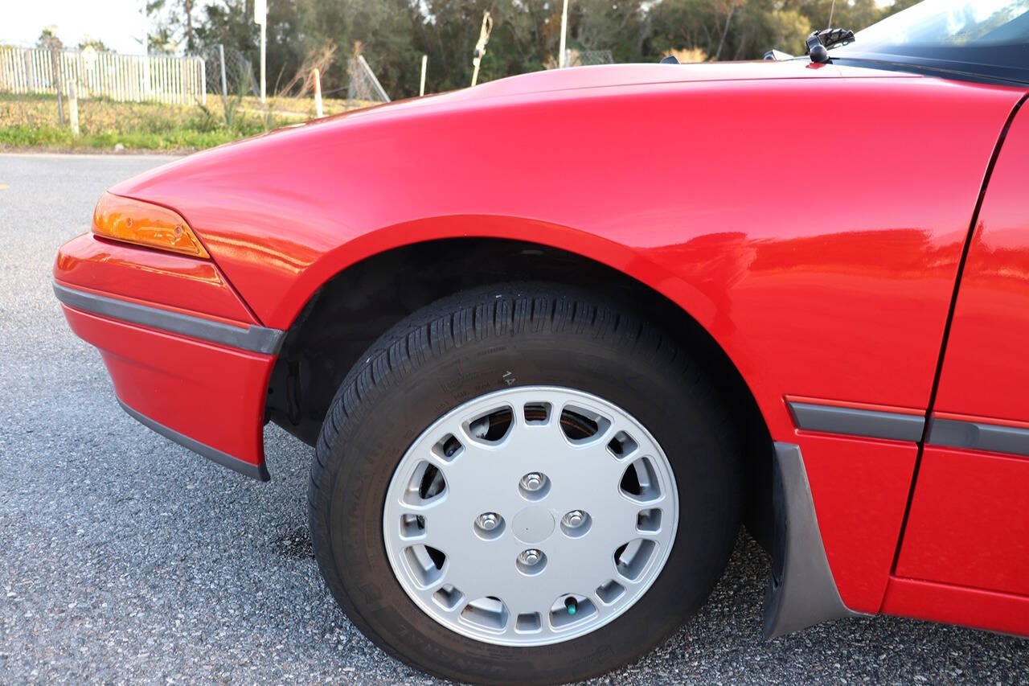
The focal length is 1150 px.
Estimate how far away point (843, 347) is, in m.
1.374
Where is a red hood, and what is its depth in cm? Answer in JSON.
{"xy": [531, 90], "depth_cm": 157.7}
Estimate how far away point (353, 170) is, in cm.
150.3
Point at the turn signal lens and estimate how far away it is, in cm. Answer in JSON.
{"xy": [145, 226], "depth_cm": 163.8}
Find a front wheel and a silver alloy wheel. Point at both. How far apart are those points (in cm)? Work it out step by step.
Front wheel: at (522, 488), depth ~ 152.0 cm
Silver alloy wheel: at (531, 516), depth ~ 152.6 cm
Difference in the image plane ~ 3.9 cm
Depth difference = 152.6 - 152.0 = 0.6 cm
Distance = sqrt(difference in the image plane**2 + depth difference**2) = sqrt(3.9**2 + 0.6**2) = 3.9 cm
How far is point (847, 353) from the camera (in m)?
1.374
